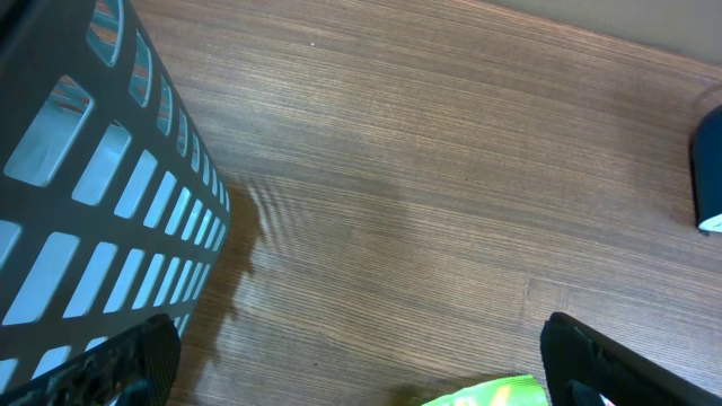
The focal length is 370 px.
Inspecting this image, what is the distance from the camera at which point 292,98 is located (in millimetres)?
361

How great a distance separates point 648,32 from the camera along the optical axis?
38.4 cm

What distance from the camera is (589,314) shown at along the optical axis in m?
0.322

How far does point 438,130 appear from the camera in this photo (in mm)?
360

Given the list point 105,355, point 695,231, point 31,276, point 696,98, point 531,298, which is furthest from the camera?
point 696,98

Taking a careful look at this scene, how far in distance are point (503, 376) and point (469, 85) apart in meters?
0.276

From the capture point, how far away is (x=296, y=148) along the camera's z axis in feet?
1.141

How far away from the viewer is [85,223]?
4.68 inches

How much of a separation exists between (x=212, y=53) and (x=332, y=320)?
0.946 feet

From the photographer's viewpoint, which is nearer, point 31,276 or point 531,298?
point 31,276

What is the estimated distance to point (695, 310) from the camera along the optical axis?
32.7cm

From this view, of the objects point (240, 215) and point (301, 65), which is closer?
point (240, 215)

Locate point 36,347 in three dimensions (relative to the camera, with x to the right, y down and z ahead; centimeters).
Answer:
(-10.1, 4.5, 11.3)

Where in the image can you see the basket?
(79, 192)

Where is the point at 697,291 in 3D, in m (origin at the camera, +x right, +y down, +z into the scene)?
(0.308, 0.080, 0.332)

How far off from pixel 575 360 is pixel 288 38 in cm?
38.3

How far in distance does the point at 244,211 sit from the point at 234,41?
182 mm

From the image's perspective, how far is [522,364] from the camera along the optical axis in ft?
1.011
